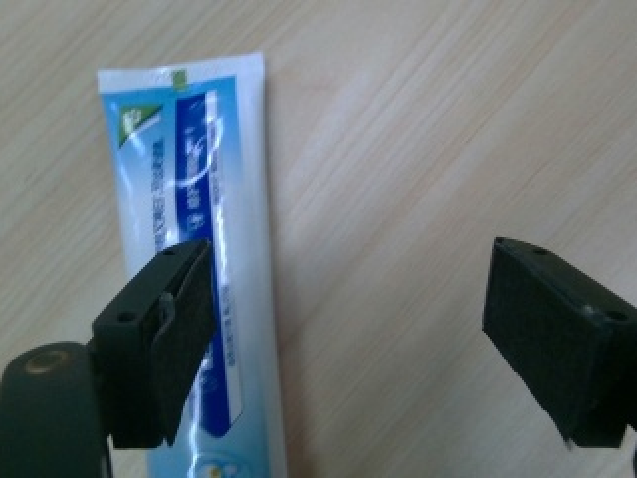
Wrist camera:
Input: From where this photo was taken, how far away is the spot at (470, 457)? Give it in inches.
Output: 6.0 inches
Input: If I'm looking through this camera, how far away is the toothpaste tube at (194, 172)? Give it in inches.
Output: 5.7 inches
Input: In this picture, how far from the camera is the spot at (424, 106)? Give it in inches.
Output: 6.3 inches
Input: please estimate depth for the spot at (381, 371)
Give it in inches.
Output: 6.0 inches
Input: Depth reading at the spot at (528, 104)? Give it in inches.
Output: 6.3 inches
